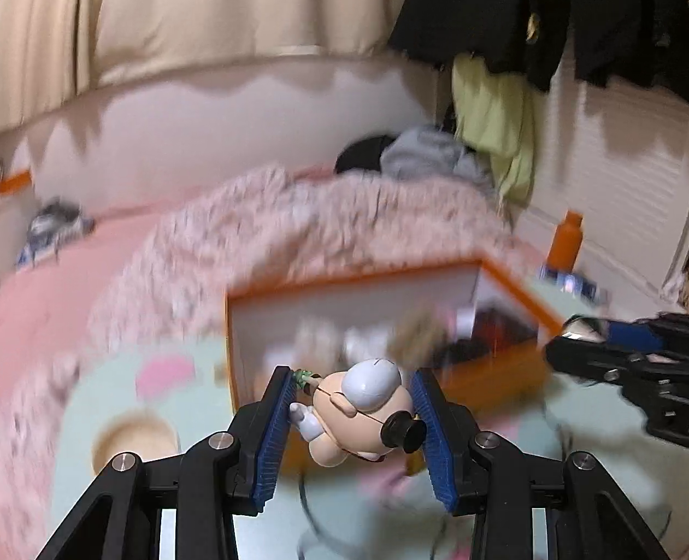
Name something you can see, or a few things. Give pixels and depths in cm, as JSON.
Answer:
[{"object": "mint mat", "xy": [95, 401], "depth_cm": 22.6}, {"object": "small figurine", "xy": [360, 414], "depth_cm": 9.7}, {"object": "box", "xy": [511, 290], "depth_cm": 27.5}]

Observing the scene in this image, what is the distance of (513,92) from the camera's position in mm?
833

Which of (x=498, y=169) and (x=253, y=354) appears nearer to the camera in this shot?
(x=253, y=354)

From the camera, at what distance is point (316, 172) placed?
1335mm

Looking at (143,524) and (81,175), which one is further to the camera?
(81,175)

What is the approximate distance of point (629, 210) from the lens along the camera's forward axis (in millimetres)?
612

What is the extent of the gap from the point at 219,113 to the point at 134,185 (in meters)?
0.468

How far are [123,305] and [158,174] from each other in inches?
31.24

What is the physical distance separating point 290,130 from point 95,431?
1.301 meters

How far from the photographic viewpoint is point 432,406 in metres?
0.092

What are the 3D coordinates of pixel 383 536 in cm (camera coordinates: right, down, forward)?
(2.3, 15.3, 15.7)

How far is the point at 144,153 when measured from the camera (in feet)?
3.703

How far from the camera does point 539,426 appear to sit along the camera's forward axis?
217 millimetres

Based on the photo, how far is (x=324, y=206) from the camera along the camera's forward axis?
0.709 meters

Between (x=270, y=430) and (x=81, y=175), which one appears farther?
(x=81, y=175)

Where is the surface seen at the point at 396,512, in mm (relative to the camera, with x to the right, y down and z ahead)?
(32, 144, 171)

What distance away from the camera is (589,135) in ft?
2.226

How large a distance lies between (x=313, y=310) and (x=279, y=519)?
169mm
